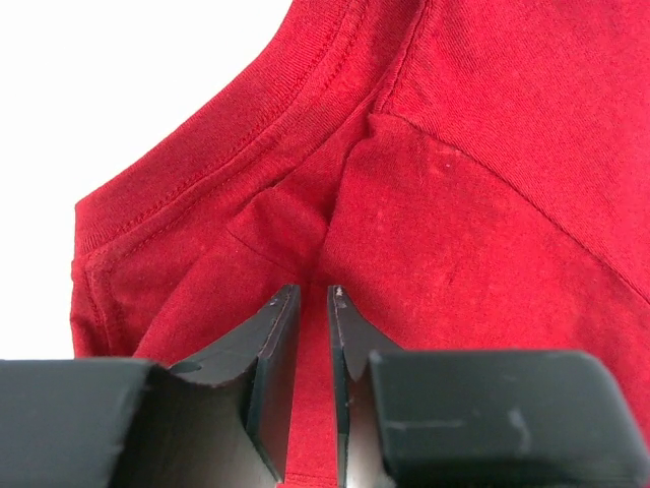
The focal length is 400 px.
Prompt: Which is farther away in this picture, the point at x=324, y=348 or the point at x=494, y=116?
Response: The point at x=324, y=348

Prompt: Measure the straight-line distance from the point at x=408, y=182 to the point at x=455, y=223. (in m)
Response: Around 0.024 metres

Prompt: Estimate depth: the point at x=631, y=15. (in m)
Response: Around 0.131 metres

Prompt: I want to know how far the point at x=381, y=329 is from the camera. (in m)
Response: Around 0.156 metres

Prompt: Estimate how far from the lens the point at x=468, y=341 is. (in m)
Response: Around 0.164 metres

